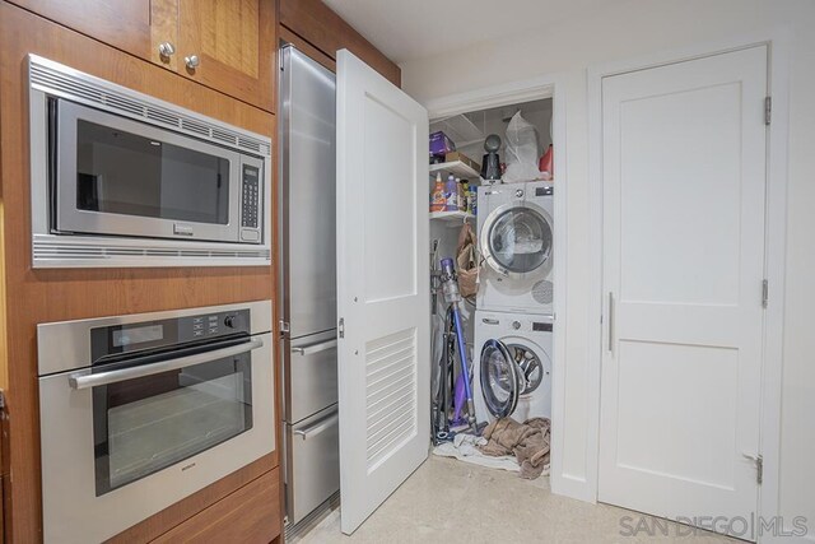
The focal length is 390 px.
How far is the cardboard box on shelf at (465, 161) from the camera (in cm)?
263.3
